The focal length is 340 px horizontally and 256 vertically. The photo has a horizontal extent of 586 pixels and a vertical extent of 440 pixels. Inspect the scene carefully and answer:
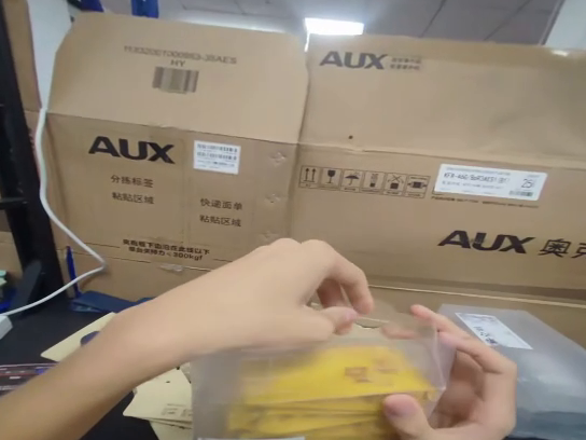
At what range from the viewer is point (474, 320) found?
1.501 ft

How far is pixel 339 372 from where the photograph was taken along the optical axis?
0.626 ft

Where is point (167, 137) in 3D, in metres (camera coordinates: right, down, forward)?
(-0.174, -0.147, 0.521)

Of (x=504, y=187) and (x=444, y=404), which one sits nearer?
(x=444, y=404)

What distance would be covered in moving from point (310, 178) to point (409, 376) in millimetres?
385

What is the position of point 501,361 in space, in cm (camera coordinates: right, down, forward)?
(12.7, 11.2, 18.5)

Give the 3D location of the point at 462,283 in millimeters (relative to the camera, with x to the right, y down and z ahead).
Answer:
(264, 128, 506)

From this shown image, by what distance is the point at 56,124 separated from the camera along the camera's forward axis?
53.3 cm

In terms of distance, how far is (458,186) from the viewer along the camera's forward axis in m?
0.49

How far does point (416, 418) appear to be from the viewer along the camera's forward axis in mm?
162

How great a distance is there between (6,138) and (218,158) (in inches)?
11.47

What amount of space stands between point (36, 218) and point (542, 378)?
804mm

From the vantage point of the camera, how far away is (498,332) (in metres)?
0.43

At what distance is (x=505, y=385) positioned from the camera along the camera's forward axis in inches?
7.13

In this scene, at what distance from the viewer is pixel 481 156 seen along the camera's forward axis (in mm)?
486

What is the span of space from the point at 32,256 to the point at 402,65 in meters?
0.68

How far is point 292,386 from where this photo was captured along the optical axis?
0.582 feet

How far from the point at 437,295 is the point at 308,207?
0.27m

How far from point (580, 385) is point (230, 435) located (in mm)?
441
